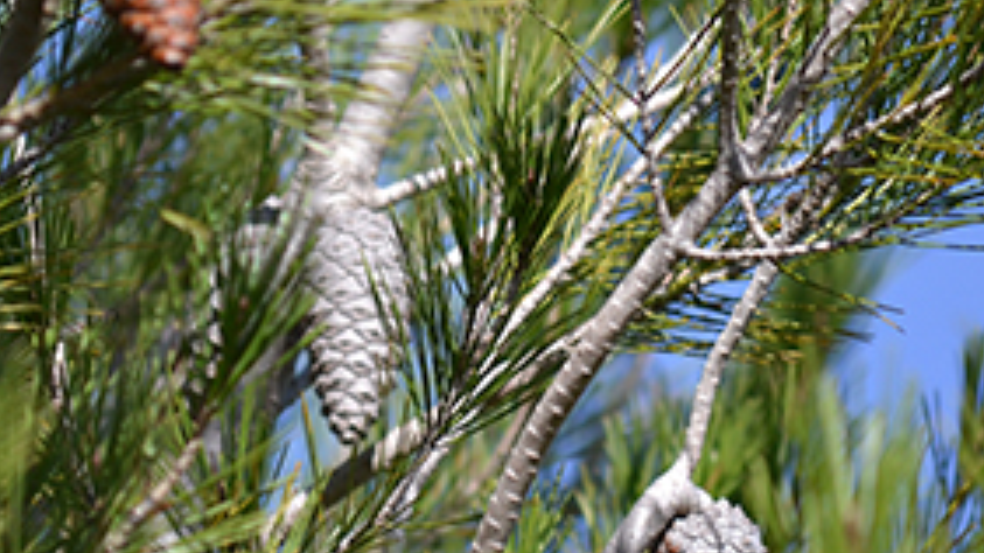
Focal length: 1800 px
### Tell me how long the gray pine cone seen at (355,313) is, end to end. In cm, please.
Approximately 8.3 centimeters.

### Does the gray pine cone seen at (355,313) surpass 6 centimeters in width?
No.

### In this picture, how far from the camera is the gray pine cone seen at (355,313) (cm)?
Looks like 61.8 centimeters.

